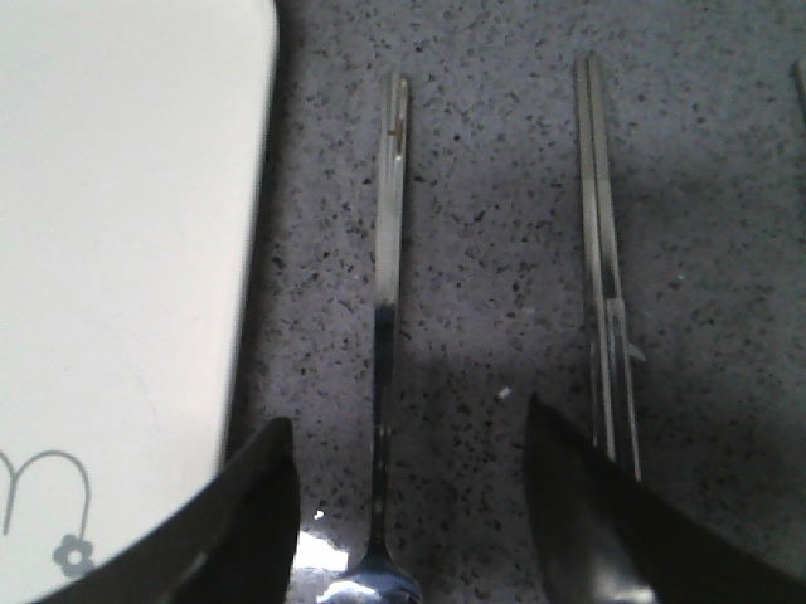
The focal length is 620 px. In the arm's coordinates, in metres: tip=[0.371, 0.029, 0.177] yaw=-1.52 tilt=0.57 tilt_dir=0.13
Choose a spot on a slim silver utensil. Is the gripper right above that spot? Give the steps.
Slim silver utensil: pixel (611, 371)
Spot straight below the gripper: (425, 444)
Gap right in the image ≈ 0.052 m
Gap up in the image ≈ 0.019 m
Image right, in the arm's axes = (cos(yaw), sin(yaw)) = (cos(-1.52), sin(-1.52)) = (0.051, -0.999)
Image up, in the arm's axes = (-sin(yaw), cos(yaw)) = (0.999, 0.051)
Move = gap right × image right + gap up × image up = 0.052 × (0.051, -0.999) + 0.019 × (0.999, 0.051) = (0.022, -0.051) m
New position = tip + move = (0.371, 0.029) + (0.022, -0.051) = (0.393, -0.022) m
Length of the move = √(0.022² + (-0.051)²) = 0.056 m
Lined up (within 0.02 m)? 0.056 ≥ 0.02, so no
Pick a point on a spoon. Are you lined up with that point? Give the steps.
Spoon: pixel (379, 581)
Spot straight below the gripper: (425, 444)
Gap right in the image ≈ -0.012 m
Gap up in the image ≈ -0.031 m
Image right, in the arm's axes = (cos(yaw), sin(yaw)) = (cos(-1.52), sin(-1.52)) = (0.051, -0.999)
Image up, in the arm's axes = (-sin(yaw), cos(yaw)) = (0.999, 0.051)
Move = gap right × image right + gap up × image up = -0.012 × (0.051, -0.999) + (-0.031) × (0.999, 0.051) = (-0.032, 0.010) m
New position = tip + move = (0.371, 0.029) + (-0.032, 0.010) = (0.339, 0.039) m
Length of the move = √((-0.032)² + 0.010²) = 0.034 m
Lined up (within 0.02 m)? 0.034 ≥ 0.02, so no
